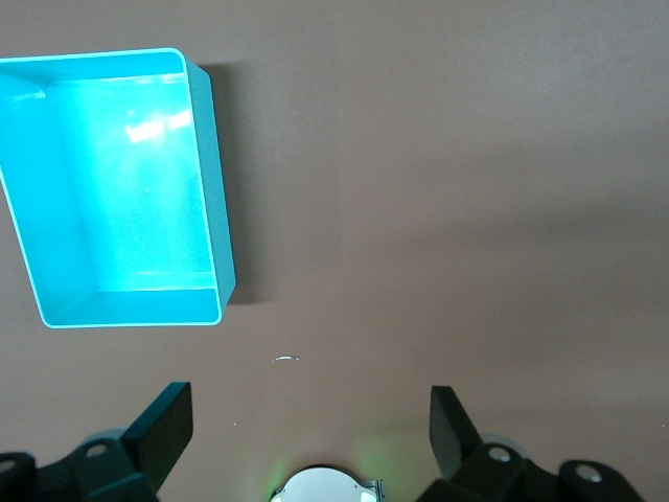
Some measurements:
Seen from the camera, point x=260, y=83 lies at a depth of 52.1 cm.
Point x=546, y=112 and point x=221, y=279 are 46.9 cm apart.
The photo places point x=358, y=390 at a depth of 65.0 cm.
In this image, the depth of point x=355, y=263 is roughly 58.7 cm.
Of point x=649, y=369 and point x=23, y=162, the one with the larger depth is point x=649, y=369.
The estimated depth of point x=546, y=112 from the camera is 51.7 cm.
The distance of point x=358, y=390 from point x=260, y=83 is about 47.7 cm.
